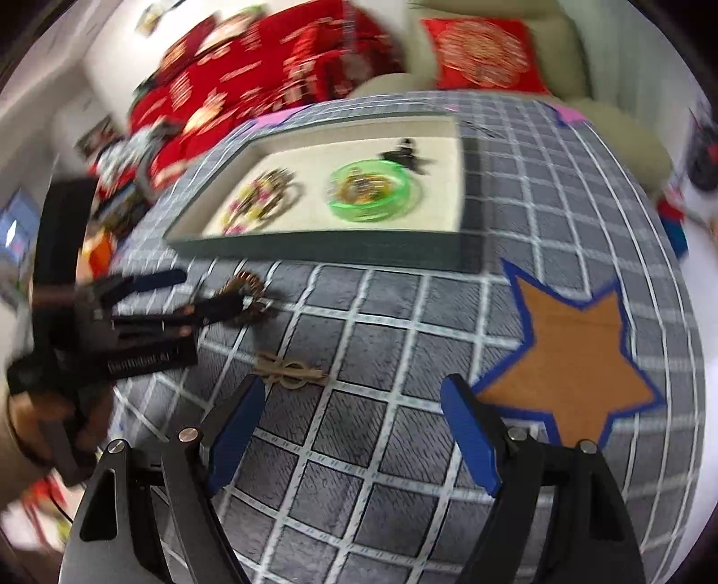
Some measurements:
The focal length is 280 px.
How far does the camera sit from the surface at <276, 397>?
15.7 centimeters
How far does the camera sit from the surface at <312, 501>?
11.9 centimeters
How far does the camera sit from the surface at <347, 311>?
17.5 centimeters
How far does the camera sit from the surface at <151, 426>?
16.6 centimeters
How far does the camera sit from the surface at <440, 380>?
13.8 centimeters
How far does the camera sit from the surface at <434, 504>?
10.5 centimeters
